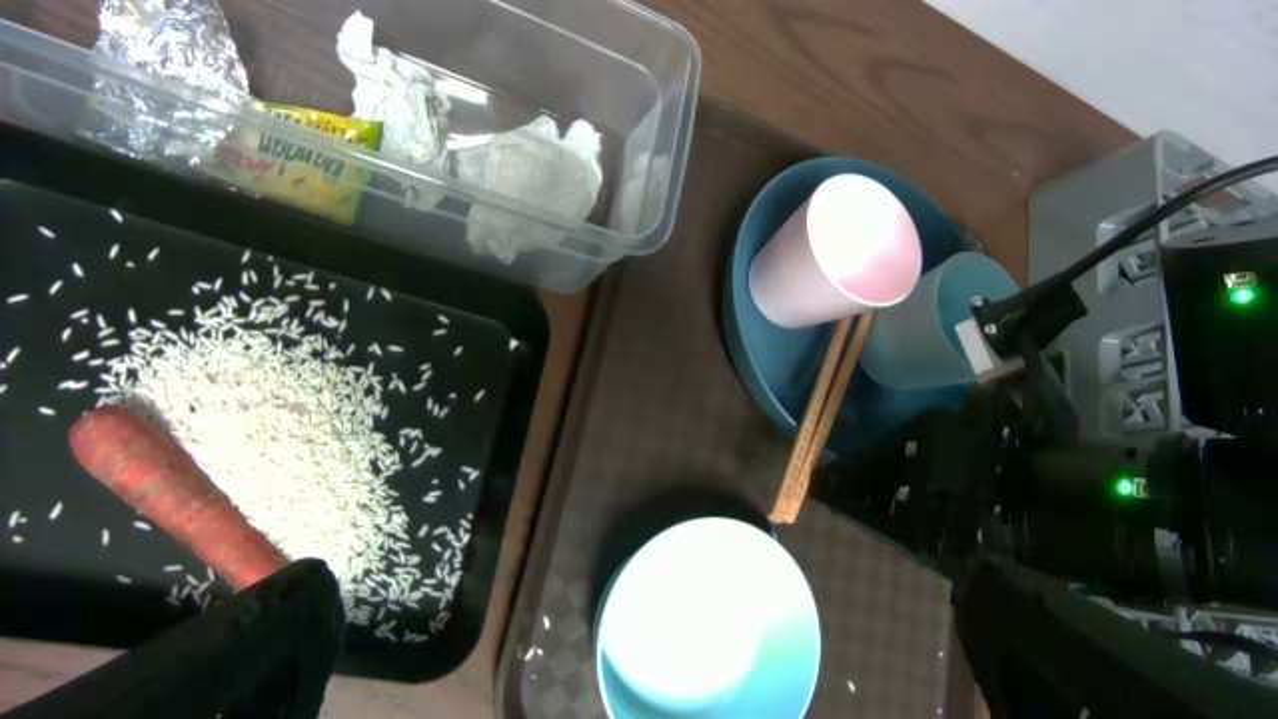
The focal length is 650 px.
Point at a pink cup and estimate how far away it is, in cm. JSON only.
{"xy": [835, 266], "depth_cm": 35.3}
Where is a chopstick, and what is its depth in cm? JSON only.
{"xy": [841, 360], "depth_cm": 38.3}
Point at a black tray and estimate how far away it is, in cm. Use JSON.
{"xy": [64, 180], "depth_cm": 29.3}
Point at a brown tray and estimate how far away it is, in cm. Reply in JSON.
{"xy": [671, 448], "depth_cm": 37.8}
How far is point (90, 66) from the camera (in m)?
0.229
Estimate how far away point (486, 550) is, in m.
0.321
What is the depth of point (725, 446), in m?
0.391
